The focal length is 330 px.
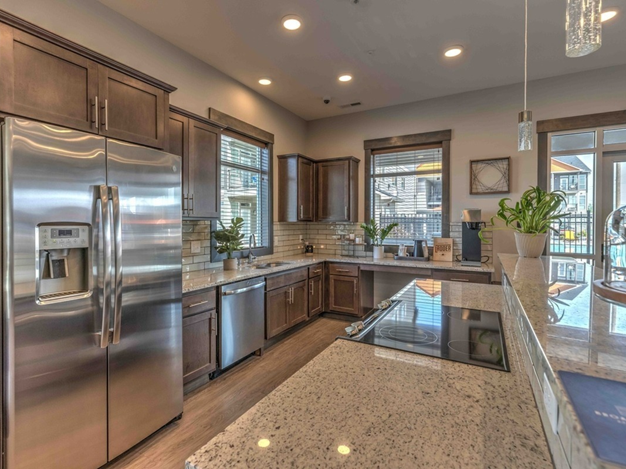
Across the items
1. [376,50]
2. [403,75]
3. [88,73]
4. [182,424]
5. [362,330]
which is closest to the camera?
[362,330]

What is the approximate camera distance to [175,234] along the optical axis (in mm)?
2264

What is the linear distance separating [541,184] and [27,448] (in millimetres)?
5168

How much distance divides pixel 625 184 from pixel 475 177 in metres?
1.51

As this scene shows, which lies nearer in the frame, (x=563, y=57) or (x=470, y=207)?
(x=563, y=57)

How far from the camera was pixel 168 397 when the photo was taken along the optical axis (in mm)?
2228

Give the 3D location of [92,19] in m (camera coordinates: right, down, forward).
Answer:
(-1.73, -1.68, 2.53)

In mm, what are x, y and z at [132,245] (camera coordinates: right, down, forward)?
(-1097, 65, 1965)

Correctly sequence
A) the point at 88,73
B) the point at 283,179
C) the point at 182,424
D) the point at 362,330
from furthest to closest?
the point at 283,179 > the point at 182,424 > the point at 88,73 > the point at 362,330

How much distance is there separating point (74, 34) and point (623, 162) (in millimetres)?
5509

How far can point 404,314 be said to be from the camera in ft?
6.15

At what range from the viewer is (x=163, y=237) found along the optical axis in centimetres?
217

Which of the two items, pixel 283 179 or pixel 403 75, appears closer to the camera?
pixel 403 75

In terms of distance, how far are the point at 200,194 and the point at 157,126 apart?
0.83 meters

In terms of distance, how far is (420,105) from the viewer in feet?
15.6

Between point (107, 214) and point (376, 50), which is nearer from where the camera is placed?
point (107, 214)

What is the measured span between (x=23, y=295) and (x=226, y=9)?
250 cm

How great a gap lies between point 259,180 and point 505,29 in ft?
10.1

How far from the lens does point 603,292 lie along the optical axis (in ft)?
2.41

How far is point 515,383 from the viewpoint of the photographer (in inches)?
42.8

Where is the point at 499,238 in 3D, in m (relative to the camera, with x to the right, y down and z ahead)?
(2.36, 0.05, 4.29)

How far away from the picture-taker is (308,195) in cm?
504

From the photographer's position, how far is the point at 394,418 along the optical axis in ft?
2.85
